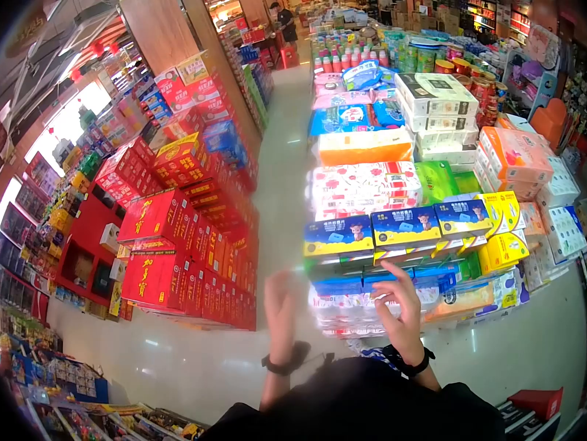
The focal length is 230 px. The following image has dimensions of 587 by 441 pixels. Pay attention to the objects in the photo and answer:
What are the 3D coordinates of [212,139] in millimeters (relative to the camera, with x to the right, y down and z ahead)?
(-705, -690, 1768)

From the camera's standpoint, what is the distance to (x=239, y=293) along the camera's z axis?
57.47 inches

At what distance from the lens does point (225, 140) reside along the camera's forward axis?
5.914 feet

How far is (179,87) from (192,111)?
26.9cm

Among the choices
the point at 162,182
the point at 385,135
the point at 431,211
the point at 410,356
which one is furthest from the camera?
the point at 162,182

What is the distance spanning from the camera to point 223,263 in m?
1.342

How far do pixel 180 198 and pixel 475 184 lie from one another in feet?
5.048

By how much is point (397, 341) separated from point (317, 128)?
1.231m

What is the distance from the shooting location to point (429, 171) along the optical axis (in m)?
0.904

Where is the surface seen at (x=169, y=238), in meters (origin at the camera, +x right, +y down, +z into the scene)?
(-0.566, 0.084, 0.914)

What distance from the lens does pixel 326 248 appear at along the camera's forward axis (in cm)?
40.8

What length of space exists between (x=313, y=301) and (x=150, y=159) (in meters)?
1.357

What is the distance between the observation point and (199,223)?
46.12 inches

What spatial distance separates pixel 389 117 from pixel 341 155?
52.6cm

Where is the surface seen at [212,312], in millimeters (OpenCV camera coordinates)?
(-439, 497, 1087)

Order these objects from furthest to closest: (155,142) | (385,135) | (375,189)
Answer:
(155,142), (385,135), (375,189)

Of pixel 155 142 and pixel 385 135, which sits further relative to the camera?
pixel 155 142

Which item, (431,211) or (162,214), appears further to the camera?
(162,214)

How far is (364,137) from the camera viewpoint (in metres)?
0.930

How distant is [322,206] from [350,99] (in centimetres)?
89.8

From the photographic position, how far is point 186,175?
1.274 meters

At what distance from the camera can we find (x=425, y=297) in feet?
1.875
